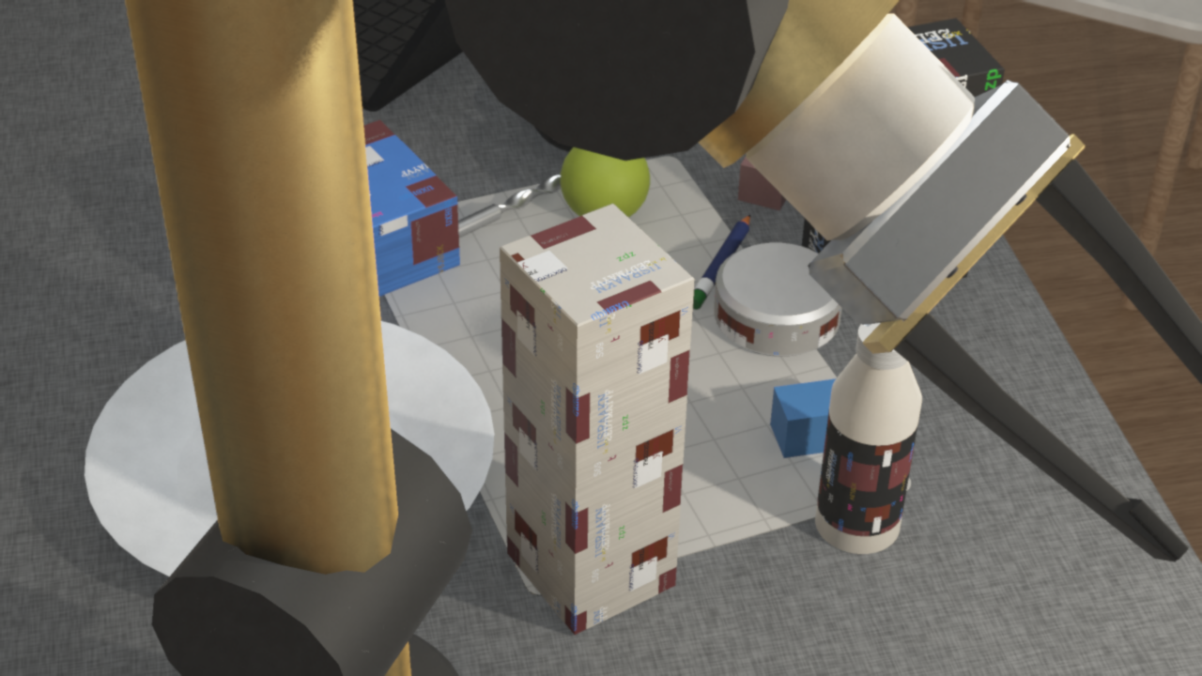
> The can at (774, 301) closer than 59 centimeters to the lens? True or false?
false
> camera to the box at (593, 412) distance pls
Report lengths in centimeters. Answer in a sentence.
In camera coordinates, the box at (593, 412) has a depth of 96.4 centimeters.
> Estimate the camera's range to the pen at (718, 260). Report lengths in centimeters. Answer in a sentence.
The distance from the camera to the pen at (718, 260) comes out to 131.1 centimeters.
> If I'm looking through this camera, how far away is the surface at (726, 571)? Report lengths in centimeters. Answer in a sentence.
In camera coordinates, the surface at (726, 571) has a depth of 110.9 centimeters.
> Is the surface at (753, 193) more in the foreground than the surface at (97, 524)? True or false?
false
> What is the distance between the box at (593, 412) and the can at (774, 301), measured point to point? Report lengths in centimeters. Answer in a sentence.
The estimated distance from the can at (774, 301) to the box at (593, 412) is 30.5 centimeters.
